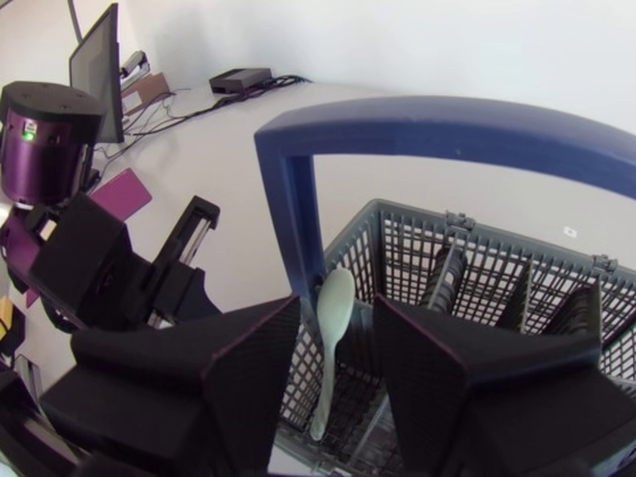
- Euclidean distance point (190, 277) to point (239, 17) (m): 1.071
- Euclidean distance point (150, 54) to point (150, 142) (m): 1.565
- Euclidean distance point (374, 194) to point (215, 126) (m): 0.502
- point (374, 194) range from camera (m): 0.385
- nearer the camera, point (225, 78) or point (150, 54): point (225, 78)
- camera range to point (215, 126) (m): 0.688
